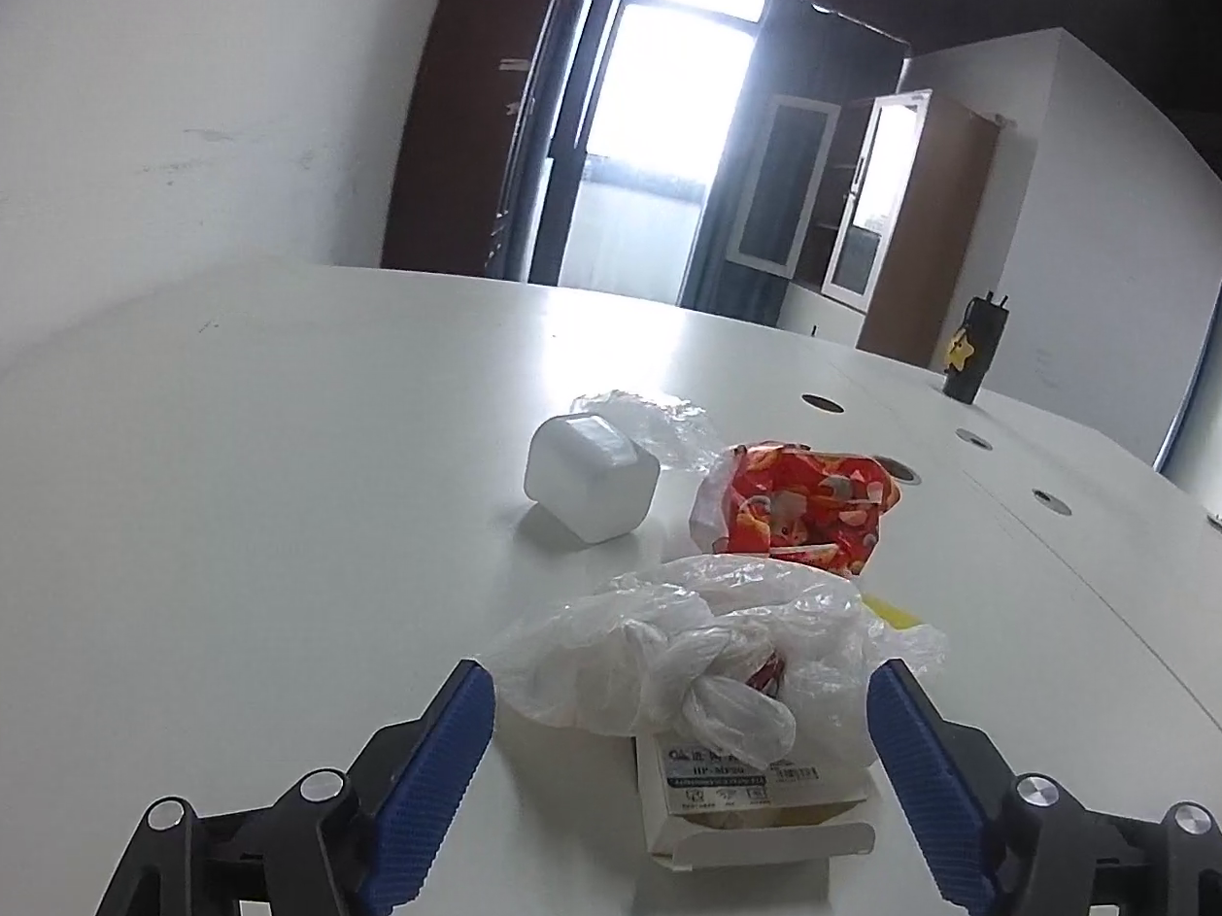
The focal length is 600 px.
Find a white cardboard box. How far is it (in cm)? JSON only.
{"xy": [750, 800], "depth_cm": 18.4}
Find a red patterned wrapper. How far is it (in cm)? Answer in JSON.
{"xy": [798, 509], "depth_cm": 38.5}
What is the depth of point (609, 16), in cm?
238.2
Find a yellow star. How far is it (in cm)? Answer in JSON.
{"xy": [968, 358], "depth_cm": 103.0}
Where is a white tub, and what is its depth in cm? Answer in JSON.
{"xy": [590, 480], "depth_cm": 33.7}
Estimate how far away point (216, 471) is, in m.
0.311
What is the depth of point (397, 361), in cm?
54.7
